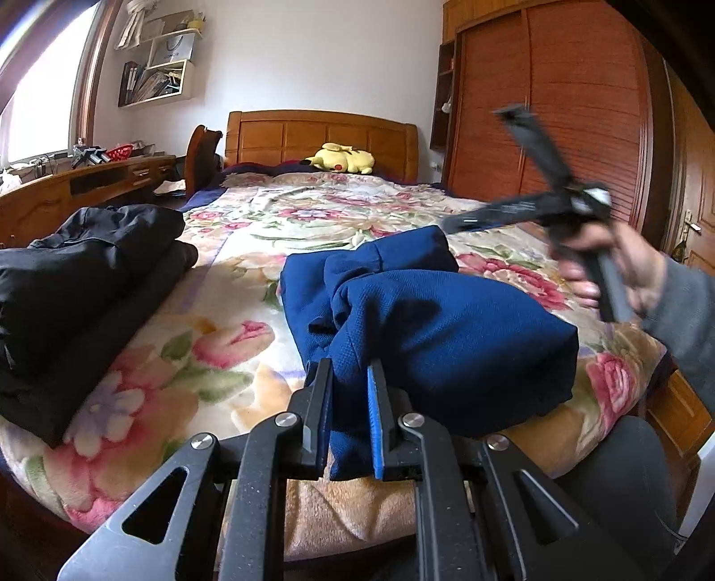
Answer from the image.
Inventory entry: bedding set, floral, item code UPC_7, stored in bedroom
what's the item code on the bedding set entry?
The item code is UPC_7.
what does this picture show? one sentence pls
A black gripper is handling a blue garment on a floral-covered bed in a bedroom, while a hand on the right holds another dark device.
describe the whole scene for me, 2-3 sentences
A bedroom seen from a gripper camera, with a blue garment bunched up between the gripper's jaws at the foot of a bed with a floral cover. A hand holding a second dark gripper-like device comes in from the right, and dark fabric sits on the left. Behind are a wooden headboard with a yellow plush toy, wooden furniture by the window and a reddish-brown wardrobe.
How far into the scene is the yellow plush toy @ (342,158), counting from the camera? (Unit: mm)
Depth: 1471 mm.
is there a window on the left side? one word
Yes
